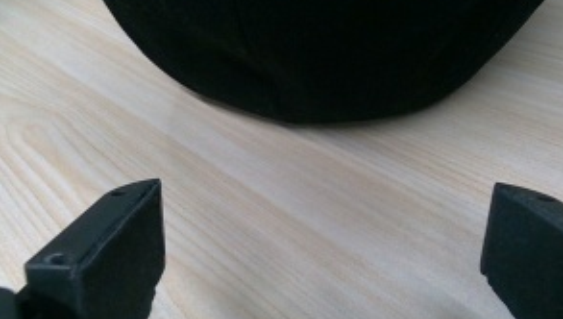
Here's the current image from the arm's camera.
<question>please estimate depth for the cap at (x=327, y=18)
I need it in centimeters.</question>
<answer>11.3 centimeters.</answer>
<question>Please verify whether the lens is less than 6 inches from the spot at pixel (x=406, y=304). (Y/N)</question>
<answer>Y.</answer>
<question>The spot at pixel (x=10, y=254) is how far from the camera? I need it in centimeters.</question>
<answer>15.3 centimeters.</answer>
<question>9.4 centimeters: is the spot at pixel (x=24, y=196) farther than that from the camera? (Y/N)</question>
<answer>Y.</answer>
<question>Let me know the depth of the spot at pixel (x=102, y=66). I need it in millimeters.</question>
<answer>218 millimeters.</answer>
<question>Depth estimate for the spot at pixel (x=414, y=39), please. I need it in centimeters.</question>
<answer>12.1 centimeters.</answer>
